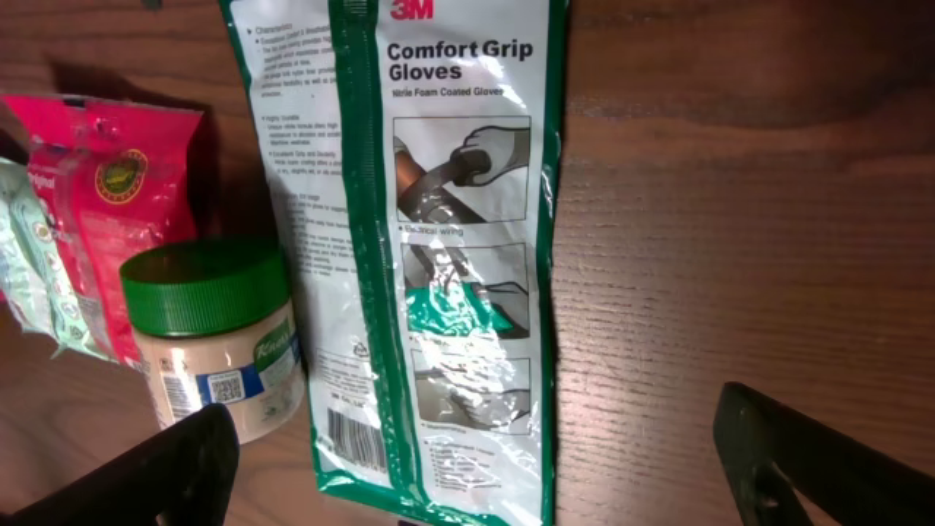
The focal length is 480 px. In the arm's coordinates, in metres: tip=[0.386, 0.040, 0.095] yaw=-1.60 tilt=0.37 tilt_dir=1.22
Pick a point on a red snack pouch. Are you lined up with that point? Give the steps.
Red snack pouch: pixel (108, 145)
Where the gripper would land: (555, 271)
Offset right in the picture ≈ -0.216 m
Offset up in the picture ≈ 0.045 m
Picture right, in the arm's axes = (cos(yaw), sin(yaw)) = (cos(-1.60), sin(-1.60)) = (-0.029, -1.000)
Picture up, in the arm's axes = (-sin(yaw), cos(yaw)) = (1.000, -0.029)
Move = offset right × picture right + offset up × picture up = -0.216 × (-0.029, -1.000) + 0.045 × (1.000, -0.029) = (0.051, 0.215) m
Goal = tip + move = (0.386, 0.040) + (0.051, 0.215) = (0.437, 0.255) m
Distance to move = √(0.051² + 0.215²) = 0.221 m
Lined up (within 0.02 m)? 0.221 ≥ 0.02, so no
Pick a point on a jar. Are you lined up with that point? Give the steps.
Jar: pixel (206, 287)
Where the gripper would land: (555, 271)
Offset right in the picture ≈ -0.127 m
Offset up in the picture ≈ -0.006 m
Picture right, in the arm's axes = (cos(yaw), sin(yaw)) = (cos(-1.60), sin(-1.60)) = (-0.029, -1.000)
Picture up, in the arm's axes = (-sin(yaw), cos(yaw)) = (1.000, -0.029)
Move = offset right × picture right + offset up × picture up = -0.127 × (-0.029, -1.000) + (-0.006) × (1.000, -0.029) = (-0.002, 0.127) m
Goal = tip + move = (0.386, 0.040) + (-0.002, 0.127) = (0.384, 0.167) m
Distance to move = √((-0.002)² + 0.127²) = 0.127 m
Lined up (within 0.02 m)? 0.127 ≥ 0.02, so no
